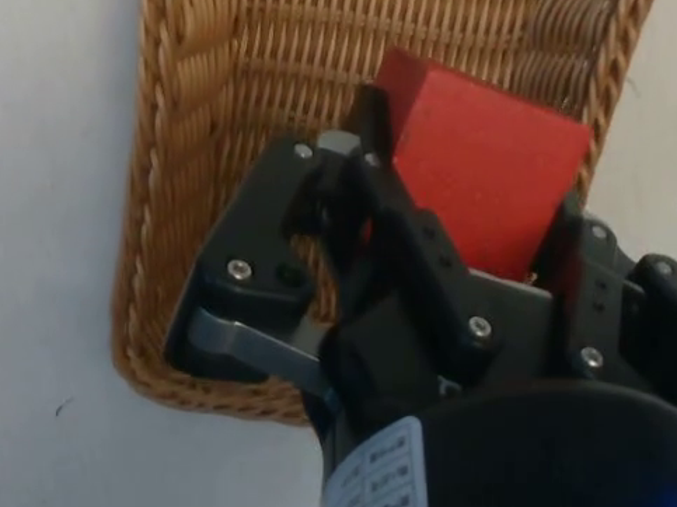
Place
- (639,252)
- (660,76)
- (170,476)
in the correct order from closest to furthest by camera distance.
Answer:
(660,76) < (639,252) < (170,476)

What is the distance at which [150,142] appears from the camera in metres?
0.34

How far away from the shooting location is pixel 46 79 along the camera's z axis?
0.39m

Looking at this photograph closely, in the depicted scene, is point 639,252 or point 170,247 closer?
point 170,247

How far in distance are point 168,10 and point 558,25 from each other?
0.531 feet

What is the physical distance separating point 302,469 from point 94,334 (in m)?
0.14

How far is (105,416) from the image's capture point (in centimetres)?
46.6

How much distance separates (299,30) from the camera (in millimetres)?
374

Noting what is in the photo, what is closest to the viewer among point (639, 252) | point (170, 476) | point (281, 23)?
point (281, 23)

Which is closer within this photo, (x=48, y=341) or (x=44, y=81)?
(x=44, y=81)

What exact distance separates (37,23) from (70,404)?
0.20 meters

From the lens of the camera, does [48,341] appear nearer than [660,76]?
No

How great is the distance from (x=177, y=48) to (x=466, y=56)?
0.424ft

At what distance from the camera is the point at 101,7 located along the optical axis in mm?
376

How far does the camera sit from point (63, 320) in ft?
1.44

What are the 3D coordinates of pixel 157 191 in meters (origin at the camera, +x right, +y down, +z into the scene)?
(-0.074, -0.026, 0.352)

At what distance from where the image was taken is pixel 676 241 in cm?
44.2

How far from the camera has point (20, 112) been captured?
393 mm

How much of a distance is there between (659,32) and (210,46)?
0.20 m

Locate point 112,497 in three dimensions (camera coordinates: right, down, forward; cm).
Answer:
(-12.9, 14.0, 48.9)

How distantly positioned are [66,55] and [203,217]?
93mm

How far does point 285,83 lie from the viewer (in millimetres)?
384

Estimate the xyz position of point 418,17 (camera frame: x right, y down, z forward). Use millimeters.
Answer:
(35, -103, 374)
